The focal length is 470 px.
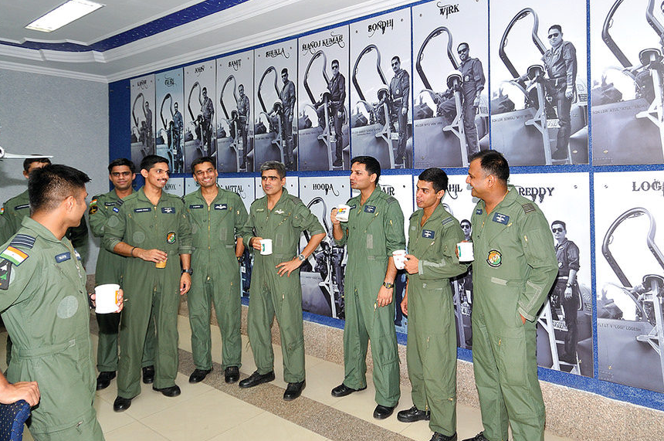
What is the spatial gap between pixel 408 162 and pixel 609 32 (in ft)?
4.95

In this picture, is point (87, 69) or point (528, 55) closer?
point (528, 55)

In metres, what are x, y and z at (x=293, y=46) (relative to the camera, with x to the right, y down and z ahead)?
(-0.36, -1.63, 4.37)

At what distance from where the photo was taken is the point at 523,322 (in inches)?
94.1

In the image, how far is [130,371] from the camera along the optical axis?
337cm

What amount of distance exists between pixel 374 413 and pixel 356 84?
8.39 feet

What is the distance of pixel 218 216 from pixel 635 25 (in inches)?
118

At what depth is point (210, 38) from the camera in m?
4.73

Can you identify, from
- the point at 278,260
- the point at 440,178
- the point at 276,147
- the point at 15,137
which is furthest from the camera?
the point at 15,137

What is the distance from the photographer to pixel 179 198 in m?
3.59

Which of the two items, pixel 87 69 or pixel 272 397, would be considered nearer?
pixel 272 397

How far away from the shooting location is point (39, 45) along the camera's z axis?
5317 mm

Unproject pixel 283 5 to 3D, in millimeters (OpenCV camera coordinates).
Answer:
(-400, -1782, 3837)

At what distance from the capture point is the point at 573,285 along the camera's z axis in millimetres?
2900

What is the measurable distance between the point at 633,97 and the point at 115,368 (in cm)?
419

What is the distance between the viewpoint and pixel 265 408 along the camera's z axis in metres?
3.30

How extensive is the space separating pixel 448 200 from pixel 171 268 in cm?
211

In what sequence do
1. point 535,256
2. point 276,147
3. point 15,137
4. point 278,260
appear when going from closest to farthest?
point 535,256, point 278,260, point 276,147, point 15,137

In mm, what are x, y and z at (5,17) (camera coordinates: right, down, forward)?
(-3121, -1943, 4389)

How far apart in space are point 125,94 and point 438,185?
5035 mm

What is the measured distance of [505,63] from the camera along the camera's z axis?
310 cm

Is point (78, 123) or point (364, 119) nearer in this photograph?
point (364, 119)

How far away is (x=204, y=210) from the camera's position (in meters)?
3.69
